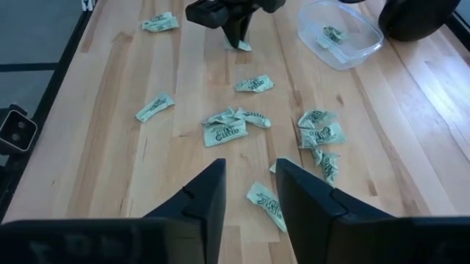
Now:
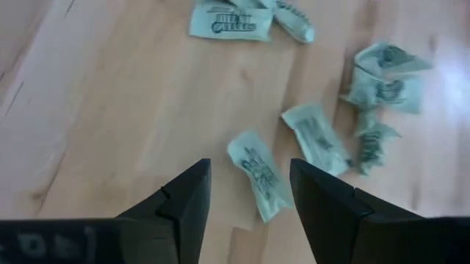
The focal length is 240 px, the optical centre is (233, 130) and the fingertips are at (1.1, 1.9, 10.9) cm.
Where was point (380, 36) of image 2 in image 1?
[308, 107]
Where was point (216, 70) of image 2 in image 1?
[226, 159]
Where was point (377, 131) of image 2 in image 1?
[327, 158]
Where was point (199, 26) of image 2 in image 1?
[209, 140]
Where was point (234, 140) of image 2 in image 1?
[249, 191]
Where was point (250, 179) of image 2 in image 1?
[265, 209]
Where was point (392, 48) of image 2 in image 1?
[314, 111]
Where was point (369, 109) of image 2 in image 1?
[315, 147]
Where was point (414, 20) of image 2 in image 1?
[324, 92]
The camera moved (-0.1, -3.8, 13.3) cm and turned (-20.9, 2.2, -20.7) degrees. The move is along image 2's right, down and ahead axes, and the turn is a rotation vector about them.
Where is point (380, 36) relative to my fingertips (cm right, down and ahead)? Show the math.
Match in image 1: (308, 107)
Lens distortion: small
Without the rotation = (308, 107) rotated by (20.9, -2.2, 20.7) degrees = (324, 44)
Shift in x = 324 - 380 = -56 px
Pixels from centre = 324 - 233 = 91 px
Depth = (focal length * move right - pixels from centre * move ahead) / shift = (240 * (-0.1) - 91 * 13.3) / (-56) = (-24 - 1210.3) / (-56) = -1234.3 / (-56) = 22.0 cm
Right of the camera ≈ 13.7 cm
Down from the camera ≈ -8.8 cm
From the fingertips = (right, down, depth) - fingertips = (13.7, -8.8, 22.0) - (1.1, 1.9, 10.9) = (12.6, -10.7, 11.1) cm
Is that point where the fingertips would close? no
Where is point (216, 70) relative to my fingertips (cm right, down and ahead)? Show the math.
Match in image 1: (226, 159)
Lens distortion: small
Without the rotation = (226, 159) rotated by (20.9, -2.2, 20.7) degrees = (223, 66)
Shift in x = 223 - 216 = 7 px, too small to triangulate
Estimated depth ≈ 17.7 cm
Right of the camera = (x - centre x) * depth / focal length = (216 - 233) * 17.7 / 240 = -1.3 cm
Down from the camera = (y - centre y) * depth / focal length = (70 - 130) * 17.7 / 240 = -4.4 cm
From the fingertips = (right, down, depth) - fingertips = (-1.3, -4.4, 17.7) - (1.1, 1.9, 10.9) = (-2.4, -6.3, 6.8) cm
Is that point where the fingertips would close? no
